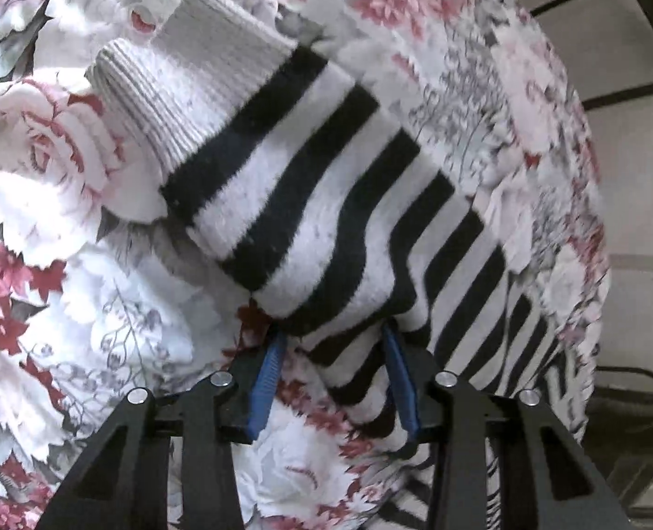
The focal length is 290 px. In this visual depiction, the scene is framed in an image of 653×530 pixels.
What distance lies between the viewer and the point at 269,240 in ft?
0.278

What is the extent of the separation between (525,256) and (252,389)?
7.44 inches

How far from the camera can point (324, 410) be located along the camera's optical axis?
5.15 inches

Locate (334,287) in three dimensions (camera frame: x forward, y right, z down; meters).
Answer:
(0.094, 0.003, 0.007)

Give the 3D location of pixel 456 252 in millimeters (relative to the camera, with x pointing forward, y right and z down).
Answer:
(126, 62, -6)

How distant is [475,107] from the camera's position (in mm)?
124

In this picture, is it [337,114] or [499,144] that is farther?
[499,144]

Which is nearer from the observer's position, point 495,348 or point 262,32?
point 262,32

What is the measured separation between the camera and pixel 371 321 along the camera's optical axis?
10.2 cm

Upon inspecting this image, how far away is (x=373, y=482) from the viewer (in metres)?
0.148

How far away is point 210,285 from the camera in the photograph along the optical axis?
0.098 metres

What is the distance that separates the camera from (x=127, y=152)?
0.250 ft

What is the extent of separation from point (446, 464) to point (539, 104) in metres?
0.243

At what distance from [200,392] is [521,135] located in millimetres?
222

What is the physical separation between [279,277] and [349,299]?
2.5 cm

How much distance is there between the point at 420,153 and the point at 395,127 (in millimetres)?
16

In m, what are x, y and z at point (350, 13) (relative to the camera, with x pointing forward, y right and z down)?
(0.086, 0.009, -0.106)

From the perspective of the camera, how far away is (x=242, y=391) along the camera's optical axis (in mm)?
72

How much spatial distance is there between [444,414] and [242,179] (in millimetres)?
90

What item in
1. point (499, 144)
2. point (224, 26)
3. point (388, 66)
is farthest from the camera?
point (499, 144)

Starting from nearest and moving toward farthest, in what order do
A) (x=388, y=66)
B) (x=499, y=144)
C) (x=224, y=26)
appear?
(x=224, y=26) < (x=388, y=66) < (x=499, y=144)

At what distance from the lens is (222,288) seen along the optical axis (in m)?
0.101
